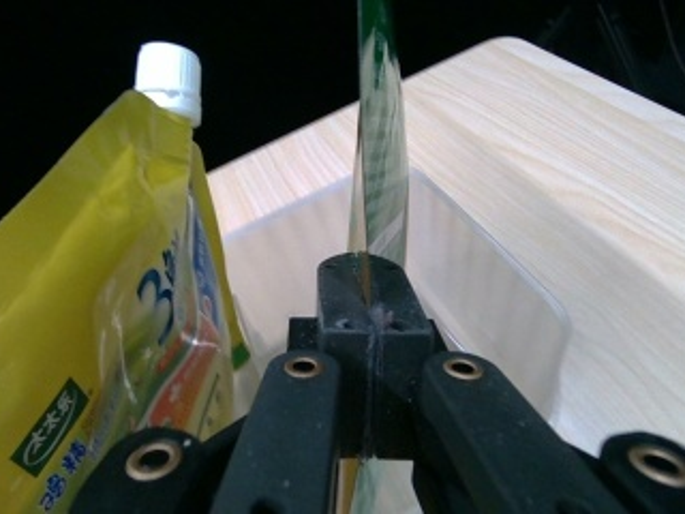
> Which way, left or right, should the robot turn its wrist to bring the yellow pouch to the middle of the picture?
Left.
> In pixel coordinates where y counts downward from the top row, which of the yellow pouch or the white cap at (168,80) has the smaller y value?
The white cap.
> Does dragging the yellow pouch rightward take it away from the middle of the image?
No.
> Moving straight from the camera at a steady speed, which of the yellow pouch or the white cap at (168,80) would be reached later?
The white cap.
> If you slide a card upward over the picture from the bottom, which of the white cap at (168,80) or the yellow pouch disappears later?
The white cap.
> Would a gripper starting at the right edge of the image have less or more risk of hitting the white cap at (168,80) than one at the left edge?
Less.
